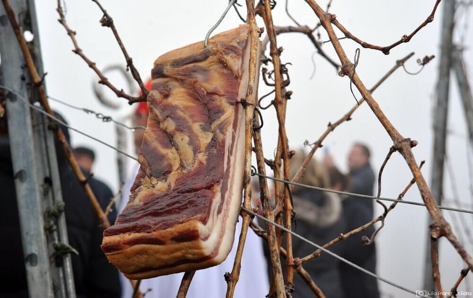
What length does the slab of cured bacon at [187, 163] have? -> 28.4 cm
Depth of the grapevine branch at [344, 119] from the viewer? -> 113.0 cm
Along the viewing direction, how far away is the slab of cured bacon at [187, 163]? -> 90.3 cm
